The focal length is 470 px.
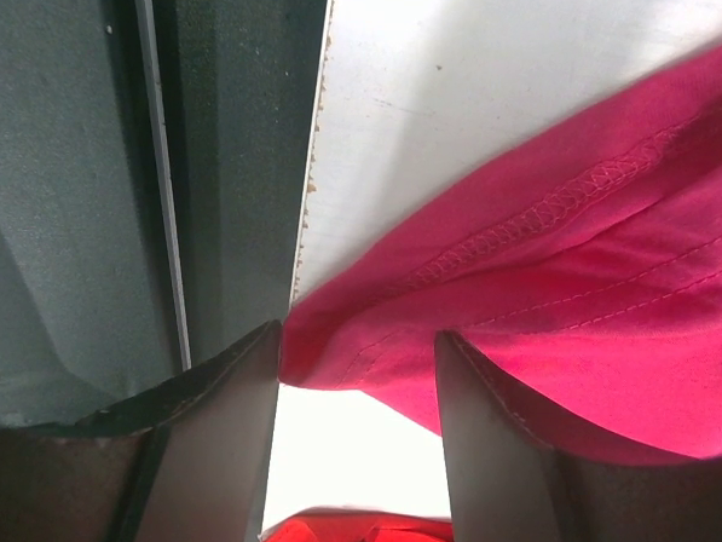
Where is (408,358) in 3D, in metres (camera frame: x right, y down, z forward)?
(0.015, 0.027, 0.146)

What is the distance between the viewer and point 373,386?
154mm

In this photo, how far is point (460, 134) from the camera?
10.4cm

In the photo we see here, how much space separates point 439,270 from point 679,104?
2.54 inches

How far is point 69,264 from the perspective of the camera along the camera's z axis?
5.28 inches

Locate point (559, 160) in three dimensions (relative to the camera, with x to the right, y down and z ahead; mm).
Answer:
(45, -25, 106)

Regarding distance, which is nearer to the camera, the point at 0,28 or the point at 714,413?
the point at 0,28

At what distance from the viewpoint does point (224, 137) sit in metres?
0.107

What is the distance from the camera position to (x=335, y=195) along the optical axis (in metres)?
0.116

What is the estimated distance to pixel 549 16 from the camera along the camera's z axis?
8.6 cm

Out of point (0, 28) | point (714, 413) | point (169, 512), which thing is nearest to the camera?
point (169, 512)

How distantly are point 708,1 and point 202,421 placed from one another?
4.59 inches

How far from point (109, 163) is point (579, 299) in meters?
0.123

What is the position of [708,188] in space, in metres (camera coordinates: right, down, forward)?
(0.079, -0.019, 0.105)

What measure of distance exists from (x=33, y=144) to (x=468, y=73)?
9.8 cm

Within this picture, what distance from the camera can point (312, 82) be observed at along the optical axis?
0.098 m

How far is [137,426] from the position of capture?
0.068 meters

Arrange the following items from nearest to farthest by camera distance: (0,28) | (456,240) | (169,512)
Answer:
(169,512) → (0,28) → (456,240)

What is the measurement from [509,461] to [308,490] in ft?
0.569

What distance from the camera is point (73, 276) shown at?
137mm

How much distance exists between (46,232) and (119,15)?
6.5 centimetres

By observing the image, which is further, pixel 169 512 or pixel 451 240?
pixel 451 240

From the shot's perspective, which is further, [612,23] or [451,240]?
[451,240]
